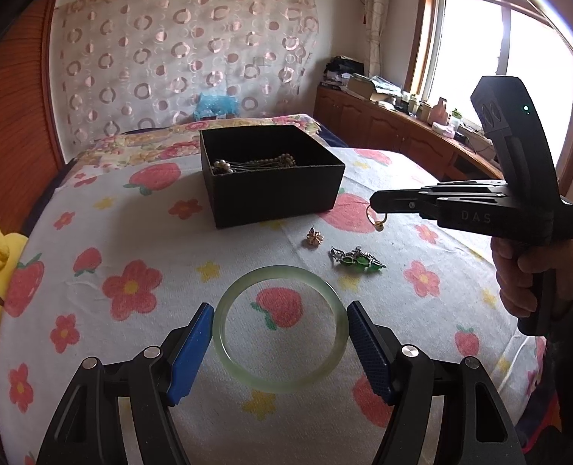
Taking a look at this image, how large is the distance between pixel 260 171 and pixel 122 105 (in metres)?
2.050

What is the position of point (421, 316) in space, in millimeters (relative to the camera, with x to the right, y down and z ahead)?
(115, 69, 164)

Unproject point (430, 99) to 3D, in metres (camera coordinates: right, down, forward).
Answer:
(1.255, -1.177, 1.501)

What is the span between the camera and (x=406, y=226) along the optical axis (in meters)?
0.254

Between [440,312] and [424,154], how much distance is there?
1.370 metres

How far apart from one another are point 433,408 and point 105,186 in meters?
0.430

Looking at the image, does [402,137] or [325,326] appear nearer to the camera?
[325,326]

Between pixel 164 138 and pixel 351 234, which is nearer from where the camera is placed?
pixel 351 234

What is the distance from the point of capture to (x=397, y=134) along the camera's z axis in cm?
134.6

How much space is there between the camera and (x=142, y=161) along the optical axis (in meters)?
0.877

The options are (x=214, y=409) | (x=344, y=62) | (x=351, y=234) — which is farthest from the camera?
(x=344, y=62)

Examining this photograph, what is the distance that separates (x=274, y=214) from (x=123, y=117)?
206.2 centimetres

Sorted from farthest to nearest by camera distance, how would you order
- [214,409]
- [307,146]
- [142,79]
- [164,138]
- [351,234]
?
[142,79] > [164,138] > [307,146] > [351,234] > [214,409]

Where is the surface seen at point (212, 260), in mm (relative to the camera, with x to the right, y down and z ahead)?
(-60, 22, 183)

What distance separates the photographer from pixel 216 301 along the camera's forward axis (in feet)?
0.510

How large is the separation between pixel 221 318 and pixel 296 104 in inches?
91.15

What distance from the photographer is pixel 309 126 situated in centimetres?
131.6

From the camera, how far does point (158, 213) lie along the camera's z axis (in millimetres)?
217

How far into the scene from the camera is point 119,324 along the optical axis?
4.94 inches

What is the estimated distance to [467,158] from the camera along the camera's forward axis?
0.942m

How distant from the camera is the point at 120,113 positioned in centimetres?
139.6

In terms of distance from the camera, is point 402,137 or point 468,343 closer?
point 468,343

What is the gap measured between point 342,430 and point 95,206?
1.084 feet
